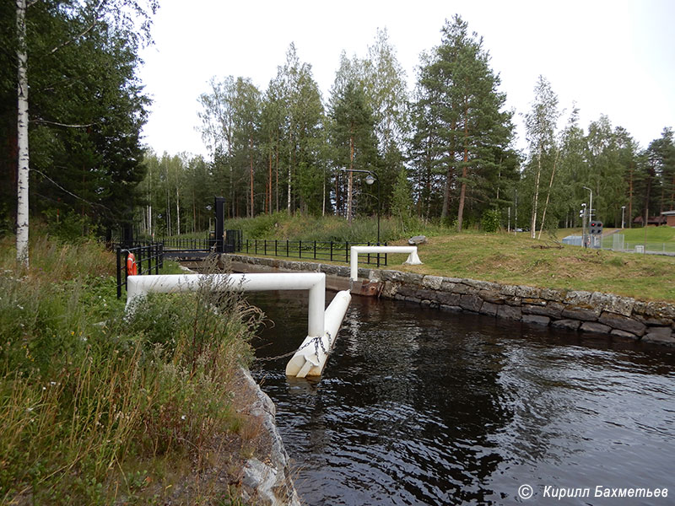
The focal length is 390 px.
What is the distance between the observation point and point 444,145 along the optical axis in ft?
94.1

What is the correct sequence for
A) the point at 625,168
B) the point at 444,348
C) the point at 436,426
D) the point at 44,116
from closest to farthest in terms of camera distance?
the point at 436,426 < the point at 444,348 < the point at 44,116 < the point at 625,168

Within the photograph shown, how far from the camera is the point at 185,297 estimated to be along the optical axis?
15.7 feet

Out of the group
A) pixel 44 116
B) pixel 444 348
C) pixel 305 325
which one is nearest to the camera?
pixel 444 348

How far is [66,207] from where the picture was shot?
52.5 feet

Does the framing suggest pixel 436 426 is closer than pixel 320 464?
No

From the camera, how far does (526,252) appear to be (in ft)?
50.4

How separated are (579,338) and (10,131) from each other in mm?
16927

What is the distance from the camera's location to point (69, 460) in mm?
2150

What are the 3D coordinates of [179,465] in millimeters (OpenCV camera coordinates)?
(-1008, 1352, 2473)

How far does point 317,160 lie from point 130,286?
32.0 m

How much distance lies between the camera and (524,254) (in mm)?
15055

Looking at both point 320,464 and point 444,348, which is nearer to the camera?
point 320,464

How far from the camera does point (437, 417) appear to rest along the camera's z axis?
532cm

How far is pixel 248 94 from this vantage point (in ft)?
129

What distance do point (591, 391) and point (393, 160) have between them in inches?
1157

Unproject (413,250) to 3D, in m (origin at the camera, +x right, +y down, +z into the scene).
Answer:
(3.25, -0.13, 16.53)

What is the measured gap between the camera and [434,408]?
18.2 feet

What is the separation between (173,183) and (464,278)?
45.4 metres

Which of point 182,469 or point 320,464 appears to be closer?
point 182,469

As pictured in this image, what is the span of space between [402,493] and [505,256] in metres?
12.9

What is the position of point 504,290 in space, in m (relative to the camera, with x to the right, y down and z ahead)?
(5.12, 1.15, 11.94)

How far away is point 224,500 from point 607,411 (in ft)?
18.4
